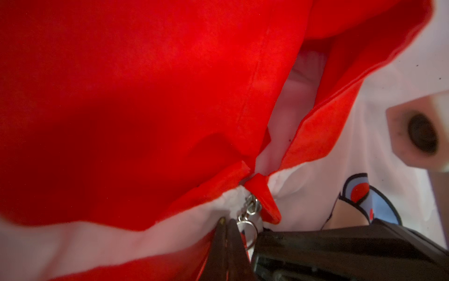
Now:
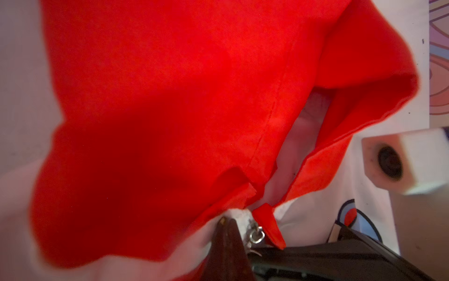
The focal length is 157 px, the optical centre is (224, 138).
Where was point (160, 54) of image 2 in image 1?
out of view
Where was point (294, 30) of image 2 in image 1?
out of view
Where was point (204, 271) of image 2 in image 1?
on the gripper
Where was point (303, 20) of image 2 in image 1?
out of view
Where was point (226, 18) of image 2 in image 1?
out of view
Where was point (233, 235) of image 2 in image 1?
on the gripper
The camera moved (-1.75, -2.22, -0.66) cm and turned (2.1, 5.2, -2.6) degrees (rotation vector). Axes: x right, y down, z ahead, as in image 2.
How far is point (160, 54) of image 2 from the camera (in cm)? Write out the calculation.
Same point in image 1: out of view, so can't triangulate
Estimated depth ≈ 5.6 cm
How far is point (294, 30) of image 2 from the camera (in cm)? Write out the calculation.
Same point in image 1: out of view, so can't triangulate
Estimated depth ≈ 7.5 cm
